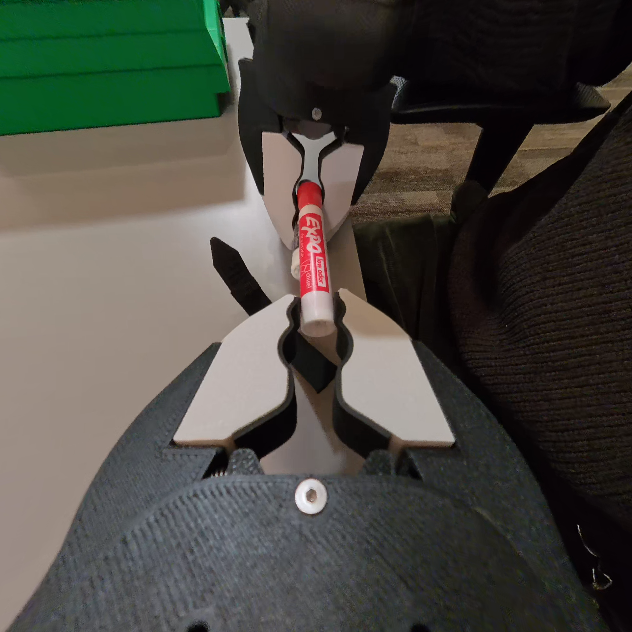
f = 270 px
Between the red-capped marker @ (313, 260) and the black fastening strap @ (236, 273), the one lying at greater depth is the black fastening strap.
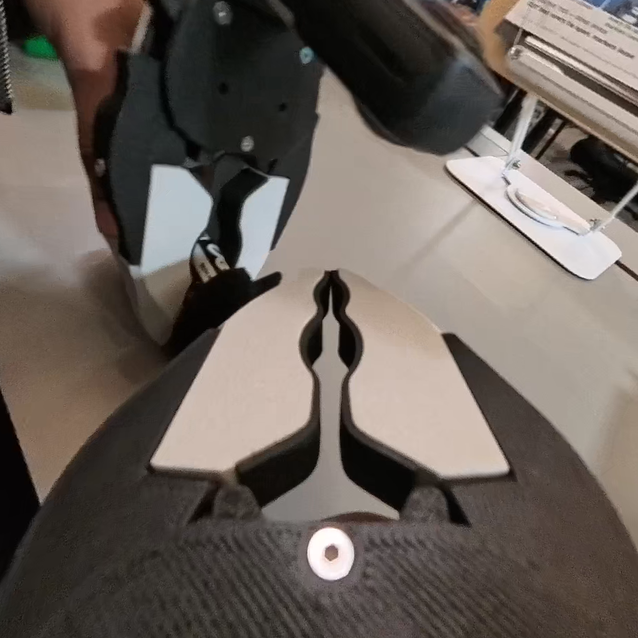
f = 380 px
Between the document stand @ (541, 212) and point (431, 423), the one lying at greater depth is the document stand @ (541, 212).
